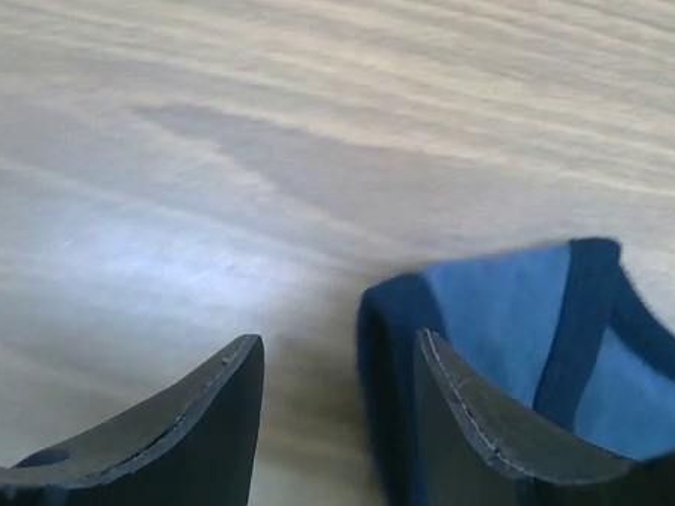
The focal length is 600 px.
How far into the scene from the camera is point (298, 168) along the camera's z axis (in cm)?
19.5

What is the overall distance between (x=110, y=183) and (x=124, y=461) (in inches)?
5.38

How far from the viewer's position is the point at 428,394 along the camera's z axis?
125 millimetres

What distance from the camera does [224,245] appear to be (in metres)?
0.191

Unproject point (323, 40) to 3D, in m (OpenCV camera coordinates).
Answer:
(-0.004, -0.070, 0.199)

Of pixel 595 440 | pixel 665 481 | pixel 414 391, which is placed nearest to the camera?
pixel 665 481

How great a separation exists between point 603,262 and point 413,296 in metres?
0.062

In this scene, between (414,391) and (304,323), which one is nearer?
(414,391)

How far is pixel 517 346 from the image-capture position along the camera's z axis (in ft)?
0.570

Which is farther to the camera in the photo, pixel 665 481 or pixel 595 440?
pixel 595 440

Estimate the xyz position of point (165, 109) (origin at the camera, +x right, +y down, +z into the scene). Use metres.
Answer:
(-0.055, -0.046, 0.195)

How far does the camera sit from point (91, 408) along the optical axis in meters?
0.185

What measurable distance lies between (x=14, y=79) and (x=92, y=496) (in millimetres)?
177

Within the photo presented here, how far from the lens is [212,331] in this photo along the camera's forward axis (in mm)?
189

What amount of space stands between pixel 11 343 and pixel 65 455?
0.423 feet

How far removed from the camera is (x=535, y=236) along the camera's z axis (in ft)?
0.639

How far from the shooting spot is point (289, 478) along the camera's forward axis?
185 millimetres

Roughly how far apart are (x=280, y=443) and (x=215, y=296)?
50 millimetres

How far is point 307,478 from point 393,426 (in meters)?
0.036

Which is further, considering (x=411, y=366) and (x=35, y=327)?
(x=35, y=327)

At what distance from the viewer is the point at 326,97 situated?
0.197 metres

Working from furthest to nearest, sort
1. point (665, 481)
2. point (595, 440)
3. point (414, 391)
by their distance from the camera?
point (595, 440) → point (414, 391) → point (665, 481)

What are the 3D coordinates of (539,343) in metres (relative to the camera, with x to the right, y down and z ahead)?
(0.060, 0.027, 0.174)
